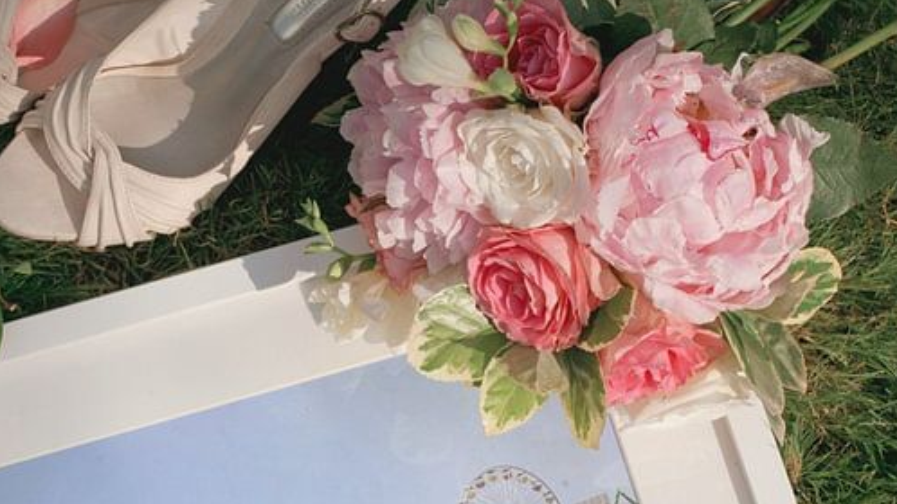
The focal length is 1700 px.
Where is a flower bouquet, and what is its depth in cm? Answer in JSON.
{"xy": [593, 193], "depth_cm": 69.7}
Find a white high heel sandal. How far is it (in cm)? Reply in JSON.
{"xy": [202, 78], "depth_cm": 84.0}
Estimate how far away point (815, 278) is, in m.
0.744
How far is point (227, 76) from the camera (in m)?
0.840
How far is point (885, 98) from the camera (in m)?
0.860
